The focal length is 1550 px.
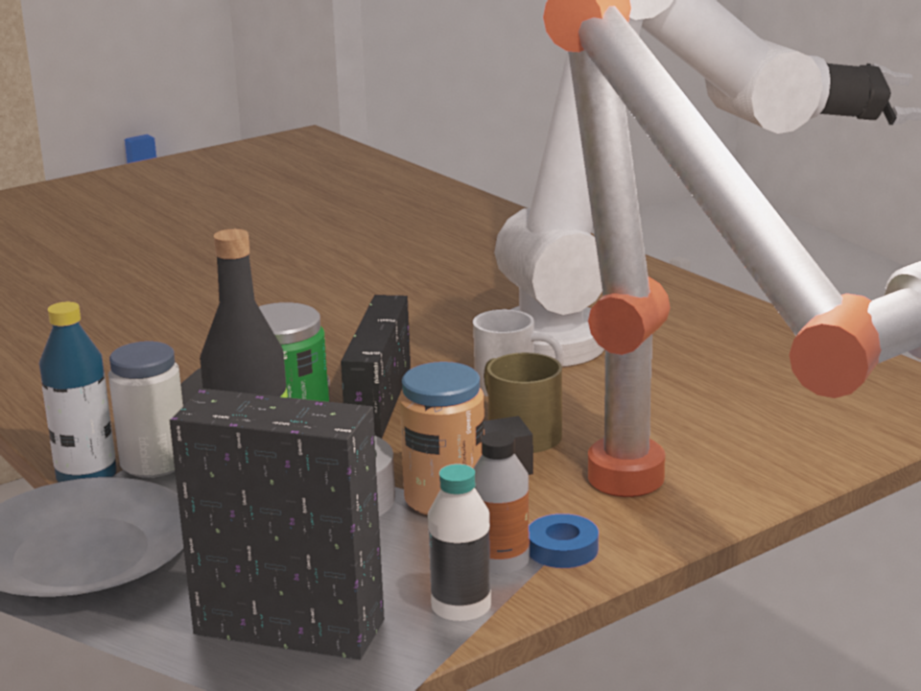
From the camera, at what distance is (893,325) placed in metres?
1.14

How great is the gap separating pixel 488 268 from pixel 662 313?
661mm

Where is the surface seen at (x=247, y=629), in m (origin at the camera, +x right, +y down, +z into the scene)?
(-0.180, 0.239, 1.310)

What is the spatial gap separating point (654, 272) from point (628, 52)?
0.79m

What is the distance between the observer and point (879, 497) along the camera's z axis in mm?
1566

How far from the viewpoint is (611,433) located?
1523 mm

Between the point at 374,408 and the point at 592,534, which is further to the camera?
the point at 374,408

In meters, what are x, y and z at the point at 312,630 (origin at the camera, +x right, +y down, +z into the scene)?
(-0.123, 0.237, 1.290)

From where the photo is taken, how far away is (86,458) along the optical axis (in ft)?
5.14

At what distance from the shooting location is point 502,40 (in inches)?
186.27

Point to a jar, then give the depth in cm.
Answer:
(438,426), 145.7 cm

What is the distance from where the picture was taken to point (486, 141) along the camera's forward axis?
4831mm

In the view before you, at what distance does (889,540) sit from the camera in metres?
3.19

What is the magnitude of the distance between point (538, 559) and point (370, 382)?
310 millimetres

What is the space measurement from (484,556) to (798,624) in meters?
1.75

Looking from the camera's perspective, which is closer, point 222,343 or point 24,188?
point 222,343

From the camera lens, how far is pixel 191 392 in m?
1.76

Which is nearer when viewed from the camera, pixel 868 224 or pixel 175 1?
pixel 175 1
